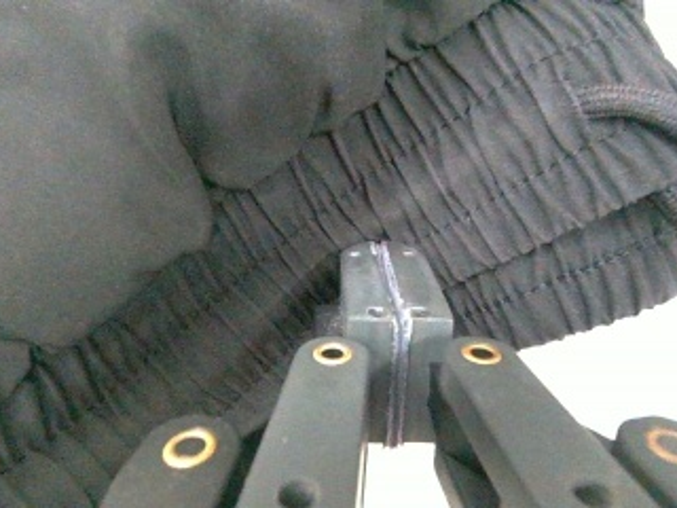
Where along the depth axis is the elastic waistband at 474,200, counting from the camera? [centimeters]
9.3

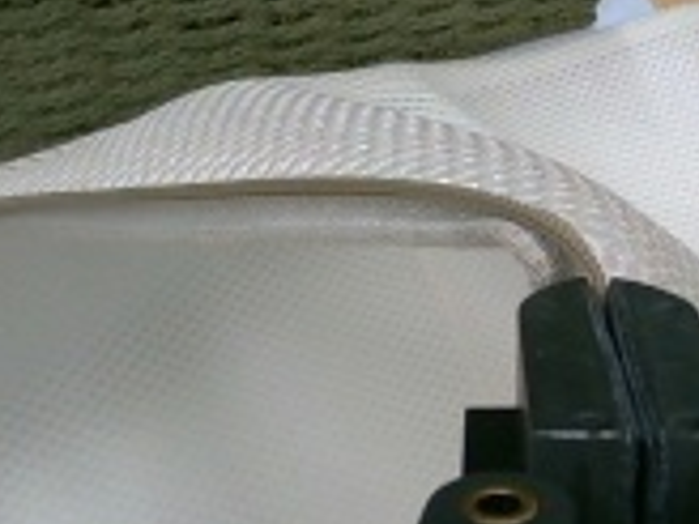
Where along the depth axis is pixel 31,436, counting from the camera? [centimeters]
26.1

